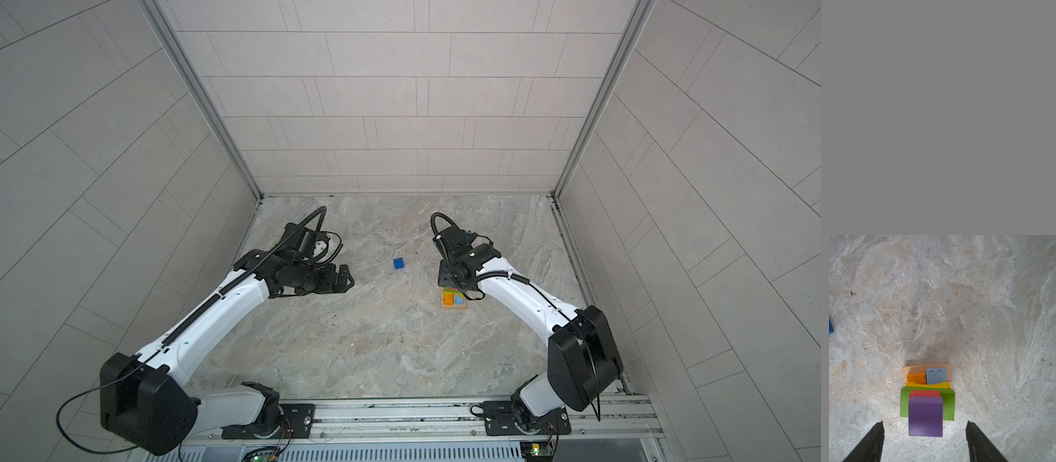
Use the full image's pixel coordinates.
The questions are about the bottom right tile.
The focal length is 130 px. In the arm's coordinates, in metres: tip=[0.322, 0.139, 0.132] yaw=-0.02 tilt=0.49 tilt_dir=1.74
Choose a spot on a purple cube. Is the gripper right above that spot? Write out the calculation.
Purple cube: pixel (925, 416)
Where the gripper would land: (925, 416)
Gap right in the picture ≈ 0.000 m
Gap up in the picture ≈ 0.000 m
Picture right, in the arm's axes = (cos(yaw), sin(yaw)) = (cos(-0.02), sin(-0.02)) = (1.000, -0.020)
Picture up, in the arm's axes = (-sin(yaw), cos(yaw)) = (0.020, 1.000)
Move = gap right × picture right + gap up × picture up = 0.000 × (1.000, -0.020) + 0.000 × (0.020, 1.000) = (0.000, 0.000) m
Target = tip + move = (0.322, 0.139) + (0.000, 0.000) = (0.322, 0.139) m
Distance to move = √(0.000² + 0.000²) = 0.000 m
Lined up (within 0.02 m)? 0.000 < 0.02, so yes
